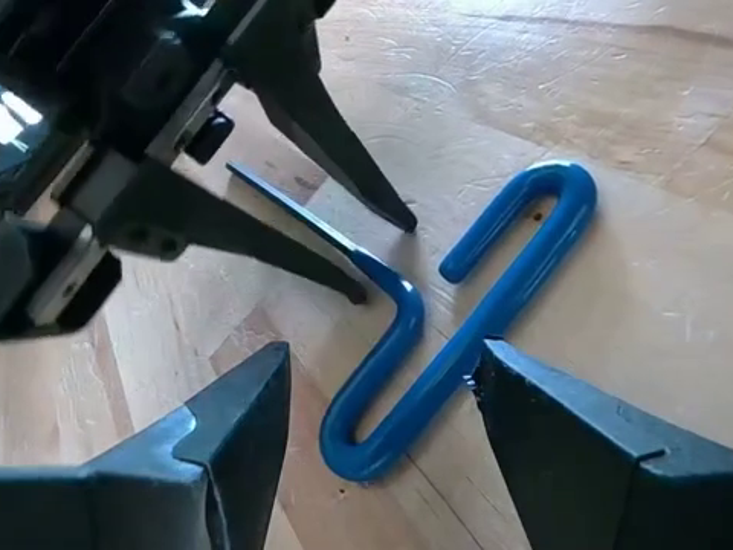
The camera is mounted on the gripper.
> In this image, which is closer: the spot at pixel <716, 216> or the spot at pixel <162, 280>?
the spot at pixel <716, 216>
> Order the spot at pixel <74, 355> and the spot at pixel <83, 119> by distance to the camera: which is closest?
the spot at pixel <83, 119>
> If I'm looking through this camera, how far away is the spot at pixel <151, 97>? Measure in centimeters.
13.9 cm
> The spot at pixel <716, 220> — depth? Measure in centimeters.
10.9 cm
> The spot at pixel <316, 365> is how far from the camera? Measure in centimeters.
14.9 cm
